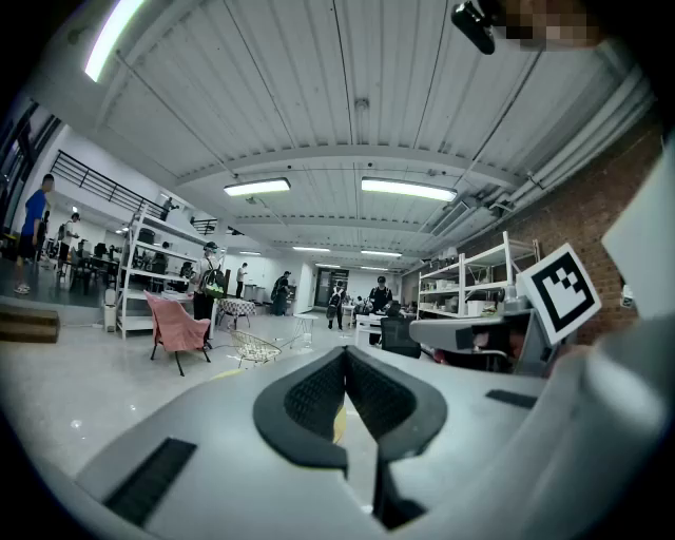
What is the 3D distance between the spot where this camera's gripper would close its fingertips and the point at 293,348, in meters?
3.218

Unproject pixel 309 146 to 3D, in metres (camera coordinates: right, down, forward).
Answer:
(-0.386, -1.560, 1.729)

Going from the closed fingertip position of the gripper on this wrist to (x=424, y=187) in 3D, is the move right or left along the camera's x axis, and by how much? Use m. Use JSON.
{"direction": "right", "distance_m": 1.017}

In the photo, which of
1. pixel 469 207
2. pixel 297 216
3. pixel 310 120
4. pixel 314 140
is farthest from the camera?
pixel 297 216

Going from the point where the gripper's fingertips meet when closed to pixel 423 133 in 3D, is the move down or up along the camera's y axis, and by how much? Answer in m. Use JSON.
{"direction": "up", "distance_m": 1.526}

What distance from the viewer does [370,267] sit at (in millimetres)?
4788

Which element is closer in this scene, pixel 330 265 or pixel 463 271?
pixel 463 271

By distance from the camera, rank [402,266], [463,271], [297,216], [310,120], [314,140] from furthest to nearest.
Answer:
[402,266]
[297,216]
[463,271]
[314,140]
[310,120]

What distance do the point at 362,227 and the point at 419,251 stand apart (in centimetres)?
216.6

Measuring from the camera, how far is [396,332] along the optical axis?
5.578ft

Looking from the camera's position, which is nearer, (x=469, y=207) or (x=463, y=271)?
(x=469, y=207)

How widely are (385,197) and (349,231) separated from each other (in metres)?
1.621

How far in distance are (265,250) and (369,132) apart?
15.399ft

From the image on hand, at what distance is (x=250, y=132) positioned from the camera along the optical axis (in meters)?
1.474

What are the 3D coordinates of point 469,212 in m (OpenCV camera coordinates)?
(2.153, -0.916, 2.126)

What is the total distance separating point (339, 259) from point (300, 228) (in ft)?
4.970

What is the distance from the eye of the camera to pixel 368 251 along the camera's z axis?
4514 mm

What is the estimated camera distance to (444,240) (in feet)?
11.980

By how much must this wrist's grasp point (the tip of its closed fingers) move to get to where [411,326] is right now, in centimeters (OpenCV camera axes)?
(8.3, 2.0, 7.3)

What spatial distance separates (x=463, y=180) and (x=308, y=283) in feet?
15.296

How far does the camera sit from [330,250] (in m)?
4.775

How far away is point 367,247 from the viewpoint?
186.95 inches

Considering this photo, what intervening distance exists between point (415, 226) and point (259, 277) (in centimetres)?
486.0

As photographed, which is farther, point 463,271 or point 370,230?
point 370,230

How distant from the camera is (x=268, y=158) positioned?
5.938 ft

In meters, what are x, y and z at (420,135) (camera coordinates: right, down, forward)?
(0.890, -1.465, 1.345)

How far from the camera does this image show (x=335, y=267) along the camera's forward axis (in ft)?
16.295
